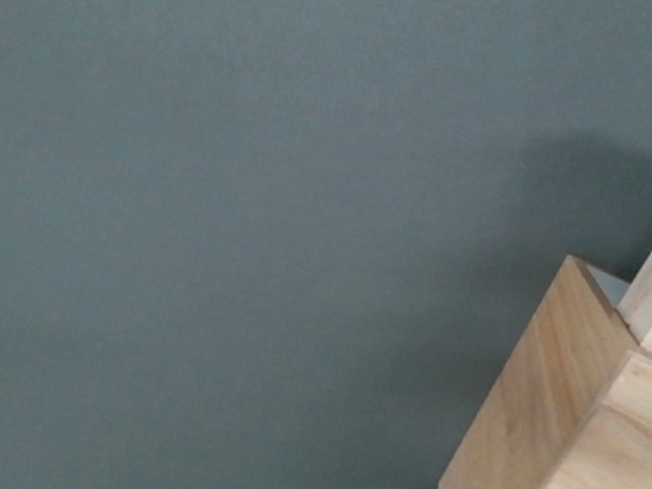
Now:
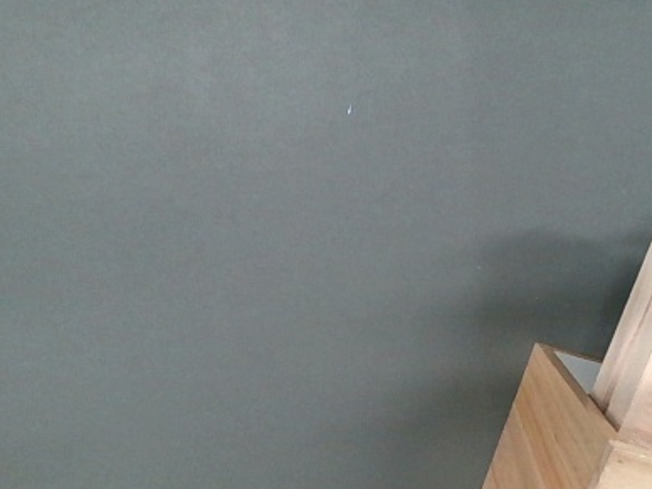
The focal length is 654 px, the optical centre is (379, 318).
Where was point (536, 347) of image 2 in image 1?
[569, 258]
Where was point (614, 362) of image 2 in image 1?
[647, 277]
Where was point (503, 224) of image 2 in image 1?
[556, 121]
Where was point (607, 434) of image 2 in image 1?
[627, 345]
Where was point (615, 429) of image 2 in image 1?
[636, 342]
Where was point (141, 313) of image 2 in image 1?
[166, 165]
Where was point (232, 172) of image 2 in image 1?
[276, 23]
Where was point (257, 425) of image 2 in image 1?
[270, 298]
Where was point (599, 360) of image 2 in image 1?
[629, 279]
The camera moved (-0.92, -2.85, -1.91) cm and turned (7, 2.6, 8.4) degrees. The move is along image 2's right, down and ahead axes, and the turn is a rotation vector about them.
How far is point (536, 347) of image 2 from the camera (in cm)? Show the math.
In image 1: (569, 258)
Lens distortion: small
Corrected for the turn = (569, 258) rotated by (-7, -2.6, -8.4) degrees = (531, 314)
Parallax in y = 314 - 347 = -33 px
Pixels from centre = 314 - 318 = -4 px
Depth = (focal length * move down - pixels from centre * move ahead) / parallax = (654 * (-2.85) - (-4) * (-1.91)) / (-33) = (-1863.9 - 7.64) / (-33) = -1871.54 / (-33) = 56.7 cm
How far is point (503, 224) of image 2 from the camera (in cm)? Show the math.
In image 1: (556, 121)
Lens distortion: small
Corrected for the turn = (556, 121) rotated by (-7, -2.6, -8.4) degrees = (496, 186)
Parallax in y = 186 - 224 = -38 px
Pixels from centre = 186 - 318 = -132 px
Depth = (focal length * move down - pixels from centre * move ahead) / parallax = (654 * (-2.85) - (-132) * (-1.91)) / (-38) = (-1863.9 - 252.12) / (-38) = -2116.02 / (-38) = 55.7 cm
